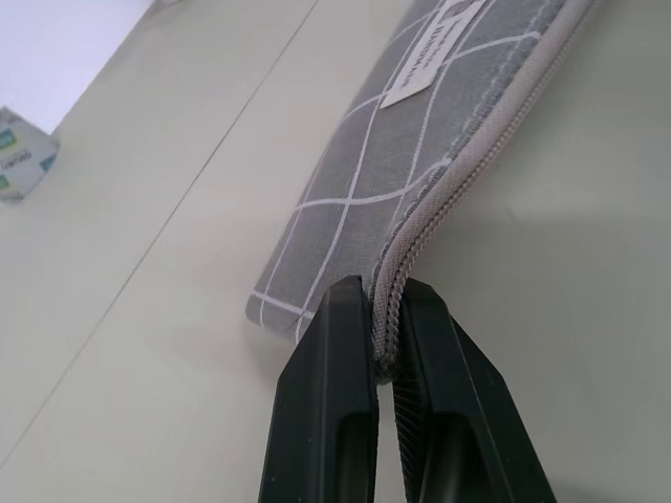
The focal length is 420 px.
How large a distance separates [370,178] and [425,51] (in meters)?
0.053

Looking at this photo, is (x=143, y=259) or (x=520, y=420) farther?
(x=143, y=259)

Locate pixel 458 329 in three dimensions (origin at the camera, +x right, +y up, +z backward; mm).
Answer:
(21, -13, -71)

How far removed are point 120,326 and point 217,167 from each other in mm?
121

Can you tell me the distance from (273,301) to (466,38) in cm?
10.8

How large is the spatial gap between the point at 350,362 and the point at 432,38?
12.8cm

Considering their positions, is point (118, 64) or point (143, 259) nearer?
point (143, 259)

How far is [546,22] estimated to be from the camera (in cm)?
8.8

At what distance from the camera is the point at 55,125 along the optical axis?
0.541 m

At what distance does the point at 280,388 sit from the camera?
2.59 inches

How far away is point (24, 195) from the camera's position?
45.5 cm

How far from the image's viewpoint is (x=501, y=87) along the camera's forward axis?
84 millimetres

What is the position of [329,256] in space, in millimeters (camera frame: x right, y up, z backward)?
(-2, -1, -134)

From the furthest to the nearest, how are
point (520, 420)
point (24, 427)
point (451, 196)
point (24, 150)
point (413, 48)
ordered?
1. point (24, 150)
2. point (24, 427)
3. point (413, 48)
4. point (451, 196)
5. point (520, 420)

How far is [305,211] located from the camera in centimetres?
16.7

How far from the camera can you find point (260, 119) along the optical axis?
0.933 feet

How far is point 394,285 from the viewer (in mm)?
76

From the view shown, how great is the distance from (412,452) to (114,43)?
675mm

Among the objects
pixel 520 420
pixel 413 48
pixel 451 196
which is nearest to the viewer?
pixel 520 420

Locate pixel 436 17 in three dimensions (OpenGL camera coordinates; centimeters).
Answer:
(3.8, 8.9, -15.4)

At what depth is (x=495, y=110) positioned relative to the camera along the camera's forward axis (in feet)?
0.265

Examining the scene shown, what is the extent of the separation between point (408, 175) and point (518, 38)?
3.9 cm

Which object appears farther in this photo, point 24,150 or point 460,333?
point 24,150
